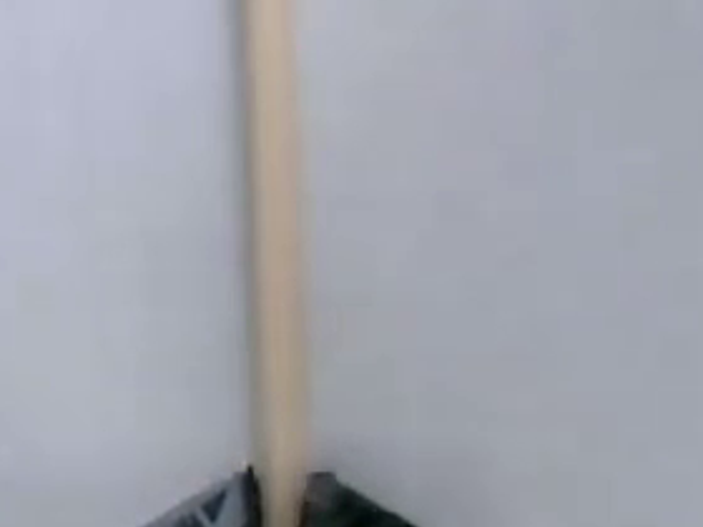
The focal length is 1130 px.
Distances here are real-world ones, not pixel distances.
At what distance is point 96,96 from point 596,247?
6.2cm

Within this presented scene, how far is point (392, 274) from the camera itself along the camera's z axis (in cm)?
13.2

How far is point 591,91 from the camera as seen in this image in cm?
12.9

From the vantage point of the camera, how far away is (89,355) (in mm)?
137

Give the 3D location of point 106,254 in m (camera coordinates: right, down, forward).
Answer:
(-0.030, -0.001, 0.137)

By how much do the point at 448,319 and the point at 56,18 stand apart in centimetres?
5.9

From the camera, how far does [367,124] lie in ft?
0.435

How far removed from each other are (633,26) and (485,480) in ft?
0.177

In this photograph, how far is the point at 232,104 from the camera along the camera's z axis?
13.5 cm

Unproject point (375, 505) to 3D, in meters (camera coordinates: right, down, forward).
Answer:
(0.003, 0.027, 0.124)

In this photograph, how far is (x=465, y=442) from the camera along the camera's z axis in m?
0.131

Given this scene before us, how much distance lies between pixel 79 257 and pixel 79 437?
0.022 meters

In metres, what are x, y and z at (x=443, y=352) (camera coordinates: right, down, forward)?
(0.011, 0.010, 0.131)

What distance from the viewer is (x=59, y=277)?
0.451ft

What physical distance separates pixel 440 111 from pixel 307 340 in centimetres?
3.1

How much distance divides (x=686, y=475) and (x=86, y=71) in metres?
0.084

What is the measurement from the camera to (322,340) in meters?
0.134

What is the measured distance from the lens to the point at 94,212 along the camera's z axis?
13.7 cm
